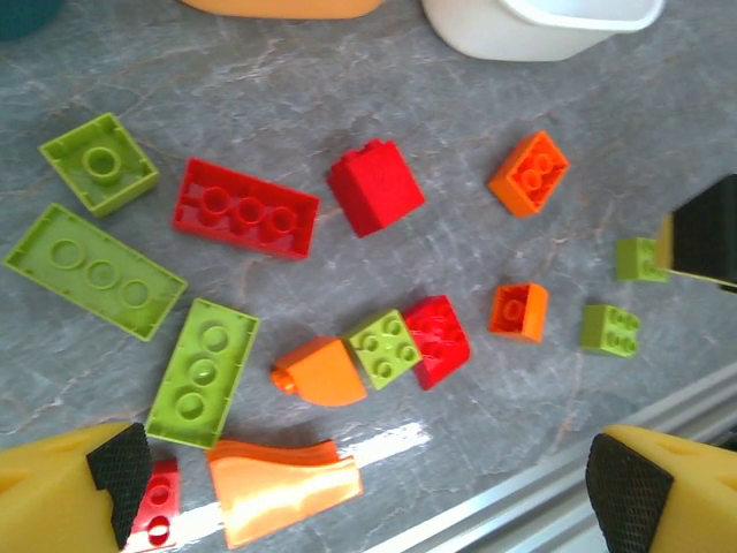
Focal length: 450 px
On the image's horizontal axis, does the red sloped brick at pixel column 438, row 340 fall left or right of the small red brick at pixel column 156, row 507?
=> right
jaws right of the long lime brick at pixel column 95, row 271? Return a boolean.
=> true
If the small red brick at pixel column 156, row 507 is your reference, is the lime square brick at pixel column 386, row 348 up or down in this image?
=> up
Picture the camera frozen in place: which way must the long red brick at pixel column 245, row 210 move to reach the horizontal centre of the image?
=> right
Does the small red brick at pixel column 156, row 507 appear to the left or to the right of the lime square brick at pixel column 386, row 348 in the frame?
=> left
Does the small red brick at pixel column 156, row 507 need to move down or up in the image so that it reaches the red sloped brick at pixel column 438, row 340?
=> up
